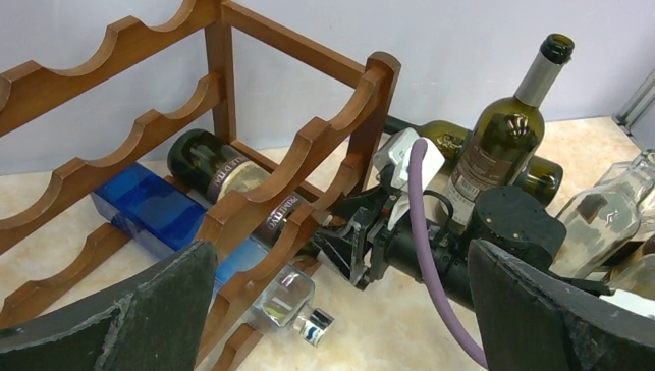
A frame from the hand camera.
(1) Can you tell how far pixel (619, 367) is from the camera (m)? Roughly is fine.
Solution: 0.07 m
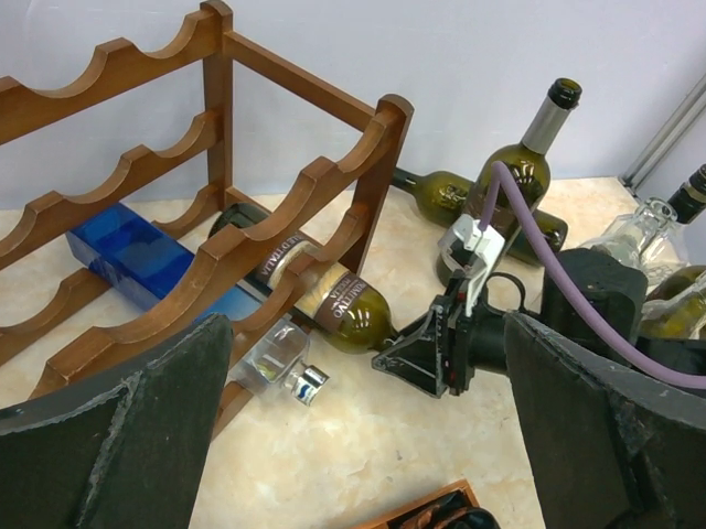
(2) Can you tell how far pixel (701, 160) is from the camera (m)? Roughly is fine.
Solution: 0.82 m
